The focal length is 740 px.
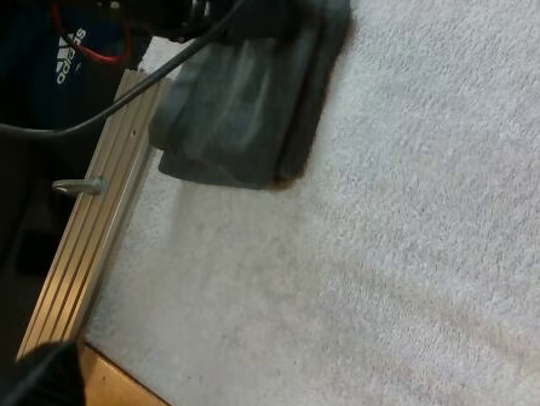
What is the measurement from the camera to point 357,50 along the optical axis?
54.7cm

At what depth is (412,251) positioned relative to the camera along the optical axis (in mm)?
468

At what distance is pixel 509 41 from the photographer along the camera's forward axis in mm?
458

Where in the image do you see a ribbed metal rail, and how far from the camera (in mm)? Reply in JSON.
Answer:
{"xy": [92, 247], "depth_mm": 729}

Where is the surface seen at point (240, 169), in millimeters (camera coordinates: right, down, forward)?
(-23, -26, 561)

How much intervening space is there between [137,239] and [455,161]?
334 mm

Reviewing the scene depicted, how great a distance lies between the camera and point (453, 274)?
17.44 inches

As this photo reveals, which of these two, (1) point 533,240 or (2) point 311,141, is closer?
(1) point 533,240

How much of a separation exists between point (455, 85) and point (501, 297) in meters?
0.143

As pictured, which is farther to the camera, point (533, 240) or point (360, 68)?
point (360, 68)

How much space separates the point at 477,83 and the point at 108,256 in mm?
403

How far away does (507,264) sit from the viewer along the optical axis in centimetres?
42.0

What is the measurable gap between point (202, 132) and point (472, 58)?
221mm

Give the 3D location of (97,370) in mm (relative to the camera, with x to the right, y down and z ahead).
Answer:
(-157, 153, 675)

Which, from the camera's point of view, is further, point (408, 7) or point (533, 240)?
point (408, 7)

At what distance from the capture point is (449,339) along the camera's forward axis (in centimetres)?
43.5

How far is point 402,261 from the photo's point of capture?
18.56 inches

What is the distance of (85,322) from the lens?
71.4cm
